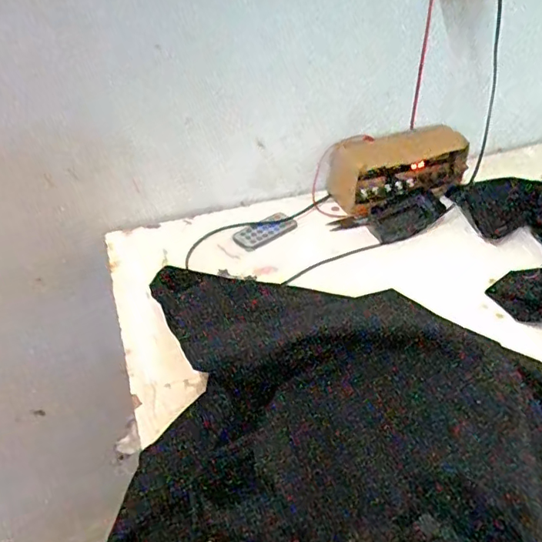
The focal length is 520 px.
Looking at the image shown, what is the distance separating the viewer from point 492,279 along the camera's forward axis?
0.575 metres

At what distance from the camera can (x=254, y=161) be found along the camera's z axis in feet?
2.186

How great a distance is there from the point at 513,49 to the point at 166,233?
22.27 inches

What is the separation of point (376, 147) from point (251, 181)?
0.571ft

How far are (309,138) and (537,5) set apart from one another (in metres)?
0.403

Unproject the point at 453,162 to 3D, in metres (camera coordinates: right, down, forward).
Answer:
(0.245, -0.147, 0.696)

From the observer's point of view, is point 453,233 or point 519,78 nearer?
point 453,233

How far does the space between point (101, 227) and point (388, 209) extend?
0.415 meters

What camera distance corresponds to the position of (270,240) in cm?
63.9

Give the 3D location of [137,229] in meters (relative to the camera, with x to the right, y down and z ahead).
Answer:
(-0.171, -0.053, 0.659)

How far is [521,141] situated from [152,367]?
2.167 ft

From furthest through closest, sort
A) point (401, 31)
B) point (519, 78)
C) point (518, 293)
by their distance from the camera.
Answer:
1. point (519, 78)
2. point (401, 31)
3. point (518, 293)

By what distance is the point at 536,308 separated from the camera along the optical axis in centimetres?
54.0

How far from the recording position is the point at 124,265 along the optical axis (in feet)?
2.077

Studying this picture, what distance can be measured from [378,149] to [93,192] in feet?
1.241

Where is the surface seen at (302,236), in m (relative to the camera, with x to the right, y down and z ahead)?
(0.040, -0.043, 0.641)

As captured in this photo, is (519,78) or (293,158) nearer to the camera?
(293,158)

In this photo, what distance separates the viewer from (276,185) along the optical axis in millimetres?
712

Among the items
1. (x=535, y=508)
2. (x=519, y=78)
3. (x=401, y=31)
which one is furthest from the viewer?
(x=519, y=78)

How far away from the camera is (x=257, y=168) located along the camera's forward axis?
68.1 centimetres

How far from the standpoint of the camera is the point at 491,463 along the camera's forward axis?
0.402 m

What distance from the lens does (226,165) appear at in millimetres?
660
